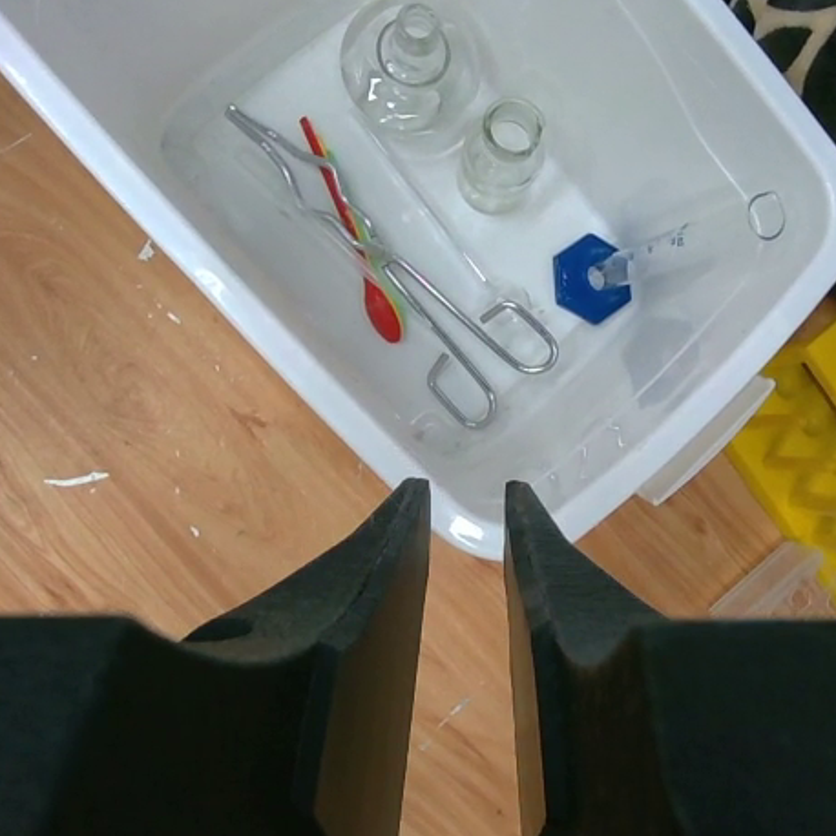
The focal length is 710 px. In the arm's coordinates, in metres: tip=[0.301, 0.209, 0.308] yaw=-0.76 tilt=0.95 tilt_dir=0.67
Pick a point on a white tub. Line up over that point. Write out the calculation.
White tub: at (674, 119)
Spot straight below the gripper: (392, 466)
Gap right in the picture ≈ 0.125 m
Gap up in the picture ≈ 0.170 m
Picture right, in the arm's axes = (cos(yaw), sin(yaw)) = (cos(-0.76), sin(-0.76)) = (0.725, -0.689)
Picture up, in the arm's axes = (-sin(yaw), cos(yaw)) = (0.689, 0.725)
Move = gap right × picture right + gap up × picture up = 0.125 × (0.725, -0.689) + 0.170 × (0.689, 0.725) = (0.208, 0.037) m
Goal = tip + move = (0.301, 0.209) + (0.208, 0.037) = (0.509, 0.246) m
Distance to move = √(0.208² + 0.037²) = 0.211 m
Already lined up (within 0.02 m)? 0.211 ≥ 0.02, so no
